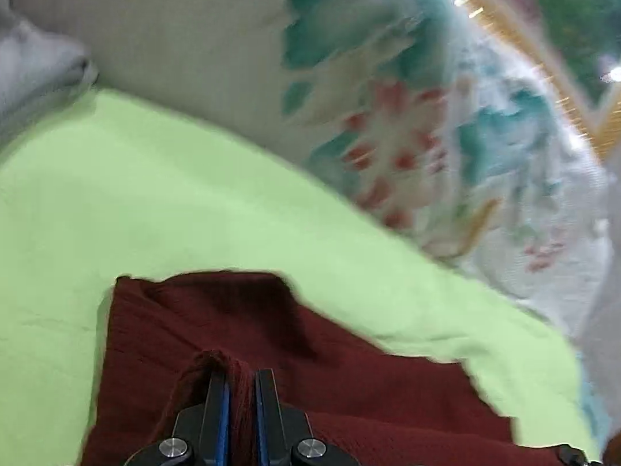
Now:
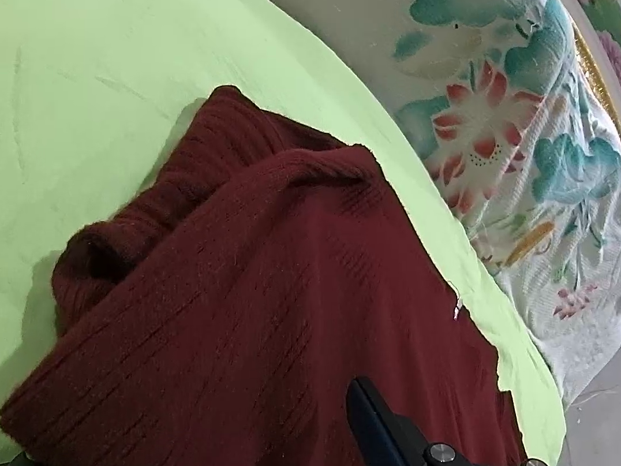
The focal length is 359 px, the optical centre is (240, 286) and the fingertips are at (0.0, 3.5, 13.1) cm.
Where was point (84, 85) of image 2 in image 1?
[17, 340]
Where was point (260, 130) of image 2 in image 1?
[162, 326]
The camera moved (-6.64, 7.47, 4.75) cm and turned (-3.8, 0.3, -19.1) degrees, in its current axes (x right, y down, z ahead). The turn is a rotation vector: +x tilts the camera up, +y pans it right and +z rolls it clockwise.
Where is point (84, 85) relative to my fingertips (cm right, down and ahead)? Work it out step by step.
In image 1: (17, 340)
Lens distortion: too large to triangulate
Depth ≈ 14.5 cm
Right of the camera ≈ -7.7 cm
Down from the camera ≈ -9.9 cm
Offset = (right, down, depth) - fingertips = (-7.7, -9.9, 14.5) - (0.0, 3.5, 13.1) = (-7.7, -13.4, 1.4) cm
Between the fingers? no
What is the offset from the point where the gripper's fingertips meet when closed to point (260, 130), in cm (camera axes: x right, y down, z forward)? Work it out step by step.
In image 1: (162, 326)
Lens distortion: too large to triangulate
Depth ≈ 18.9 cm
Right of the camera ≈ 1.1 cm
Down from the camera ≈ -8.8 cm
Offset = (right, down, depth) - fingertips = (1.1, -8.8, 18.9) - (0.0, 3.5, 13.1) = (1.1, -12.3, 5.8) cm
Between the fingers? no
